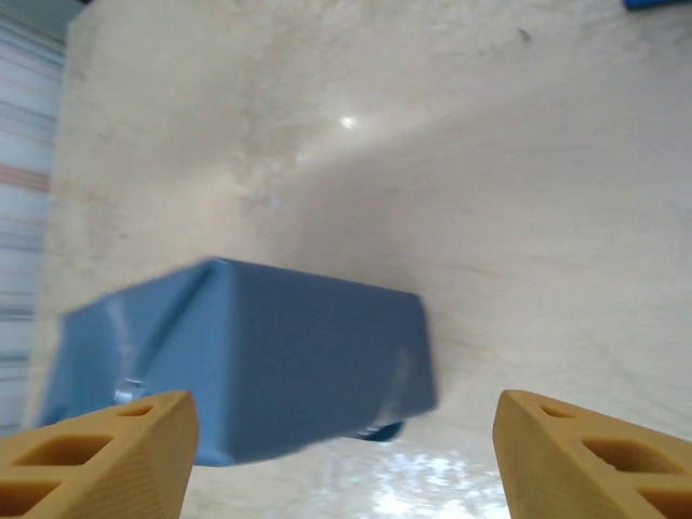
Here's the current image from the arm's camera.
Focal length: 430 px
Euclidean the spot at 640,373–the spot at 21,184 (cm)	87
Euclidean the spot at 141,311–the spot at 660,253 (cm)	24
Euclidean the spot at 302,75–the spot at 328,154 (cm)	8
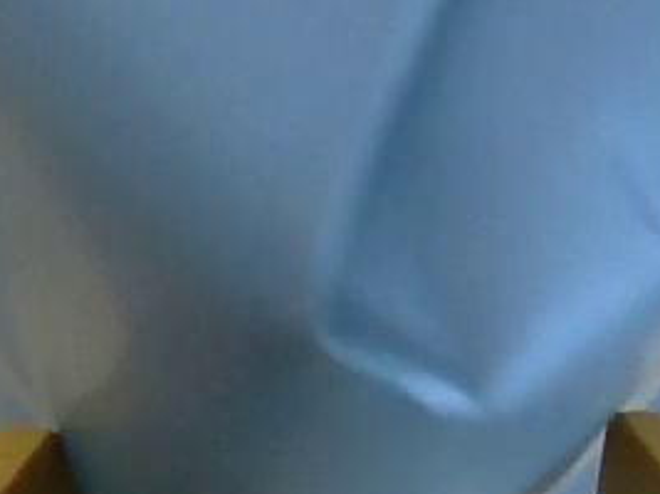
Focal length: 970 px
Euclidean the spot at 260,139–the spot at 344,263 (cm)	1
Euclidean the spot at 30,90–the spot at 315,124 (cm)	2
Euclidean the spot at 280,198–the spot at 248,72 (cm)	1
